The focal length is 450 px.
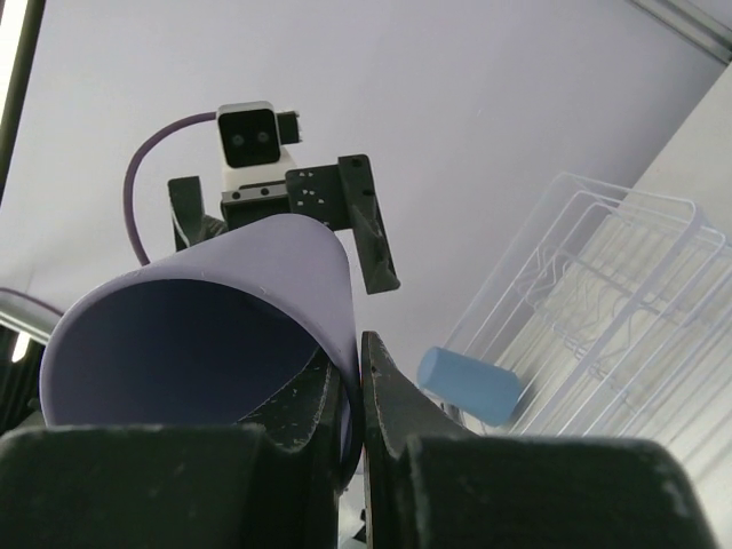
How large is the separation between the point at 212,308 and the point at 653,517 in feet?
0.620

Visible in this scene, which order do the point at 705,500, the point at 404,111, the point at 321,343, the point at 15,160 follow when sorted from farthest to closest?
1. the point at 15,160
2. the point at 404,111
3. the point at 705,500
4. the point at 321,343

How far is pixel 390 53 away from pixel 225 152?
45.9 centimetres

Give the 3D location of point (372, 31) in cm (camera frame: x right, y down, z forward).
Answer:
(0.9, -37.2, 67.1)

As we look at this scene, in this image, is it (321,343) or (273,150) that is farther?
(273,150)

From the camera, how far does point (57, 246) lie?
84.9 cm

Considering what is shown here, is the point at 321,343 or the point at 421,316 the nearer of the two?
the point at 321,343

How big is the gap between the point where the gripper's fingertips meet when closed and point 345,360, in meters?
0.040

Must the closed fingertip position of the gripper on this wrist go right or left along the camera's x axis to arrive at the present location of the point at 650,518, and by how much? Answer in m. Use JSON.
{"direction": "right", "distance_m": 0.023}

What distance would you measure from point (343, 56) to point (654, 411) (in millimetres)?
624

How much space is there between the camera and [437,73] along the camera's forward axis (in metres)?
0.687

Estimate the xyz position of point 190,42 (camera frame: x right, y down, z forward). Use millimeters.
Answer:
(-275, -369, 695)

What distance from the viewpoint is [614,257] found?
2.050 ft

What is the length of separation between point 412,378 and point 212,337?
2.467ft

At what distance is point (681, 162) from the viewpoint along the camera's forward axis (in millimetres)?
592

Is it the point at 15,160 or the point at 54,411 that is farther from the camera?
the point at 15,160

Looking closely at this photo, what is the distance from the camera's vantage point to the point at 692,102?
674 mm

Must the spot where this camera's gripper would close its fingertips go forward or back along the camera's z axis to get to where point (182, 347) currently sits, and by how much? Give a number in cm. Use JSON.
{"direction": "forward", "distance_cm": 2.2}

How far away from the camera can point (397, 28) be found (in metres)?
0.667

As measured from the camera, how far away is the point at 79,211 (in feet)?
2.684

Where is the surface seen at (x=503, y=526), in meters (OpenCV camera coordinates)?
(0.009, 0.017, 0.030)

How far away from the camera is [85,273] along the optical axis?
86.7cm

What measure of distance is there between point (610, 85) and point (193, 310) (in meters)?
0.728

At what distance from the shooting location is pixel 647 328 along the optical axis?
50.3 cm

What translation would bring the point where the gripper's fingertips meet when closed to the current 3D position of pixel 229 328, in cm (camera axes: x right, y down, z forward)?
(-5.7, 0.2, 5.1)

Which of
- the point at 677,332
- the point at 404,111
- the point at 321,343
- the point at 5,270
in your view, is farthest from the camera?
the point at 5,270

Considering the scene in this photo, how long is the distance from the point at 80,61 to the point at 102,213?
254 mm
